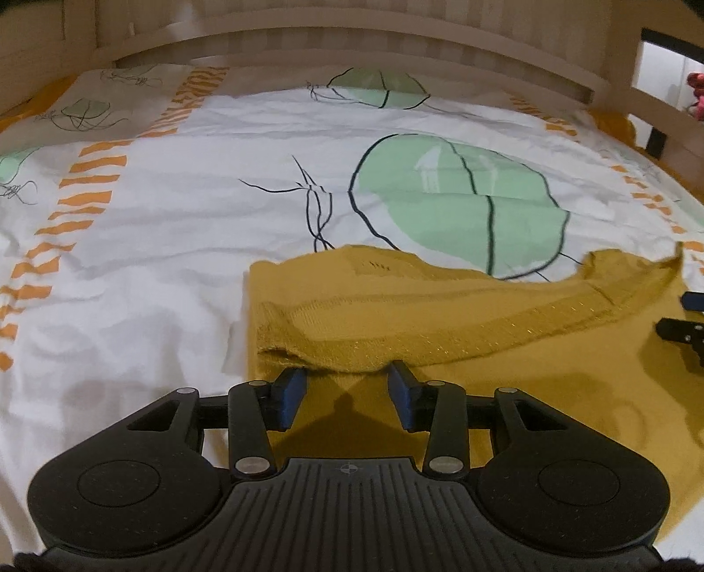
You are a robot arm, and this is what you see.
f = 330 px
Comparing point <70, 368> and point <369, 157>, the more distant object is point <369, 157>.
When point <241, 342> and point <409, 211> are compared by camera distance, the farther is point <409, 211>.
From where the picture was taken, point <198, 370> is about 15.5 centimeters away.
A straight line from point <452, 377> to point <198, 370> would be 12.6 centimeters long.
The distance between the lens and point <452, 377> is 13.8 centimeters.
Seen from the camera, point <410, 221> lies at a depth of 26.3 centimeters.
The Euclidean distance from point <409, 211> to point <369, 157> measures 9.6 centimeters.
